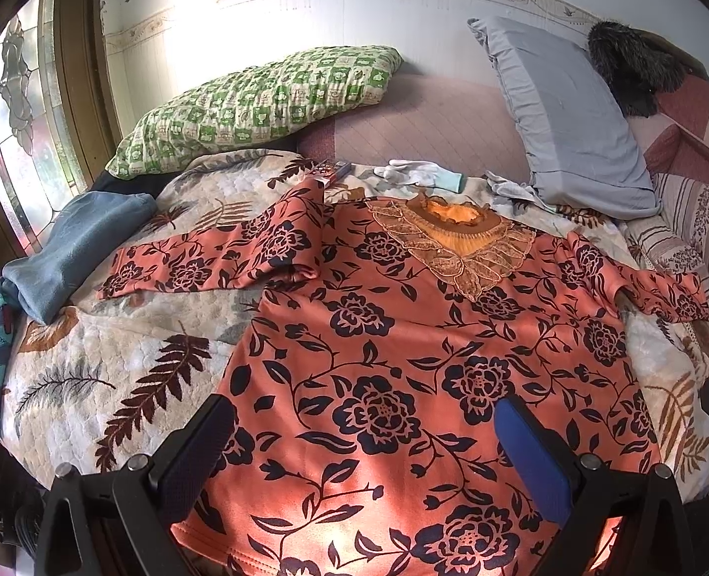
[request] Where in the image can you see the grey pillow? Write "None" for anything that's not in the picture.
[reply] (568, 116)
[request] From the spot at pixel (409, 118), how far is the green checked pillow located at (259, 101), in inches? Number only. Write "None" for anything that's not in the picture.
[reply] 13
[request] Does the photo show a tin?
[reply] Nope
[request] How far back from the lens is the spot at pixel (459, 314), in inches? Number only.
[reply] 13
